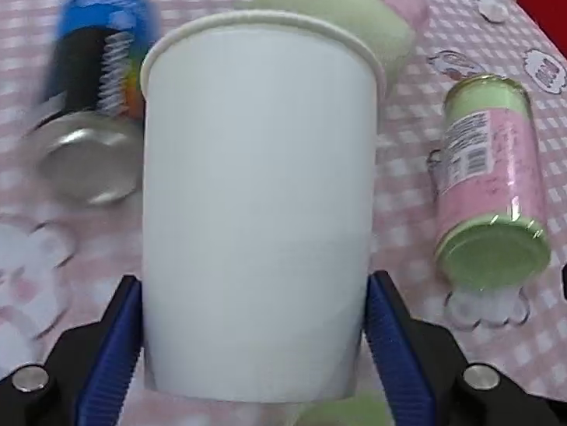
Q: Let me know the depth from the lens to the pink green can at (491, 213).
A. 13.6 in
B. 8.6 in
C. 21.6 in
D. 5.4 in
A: B.
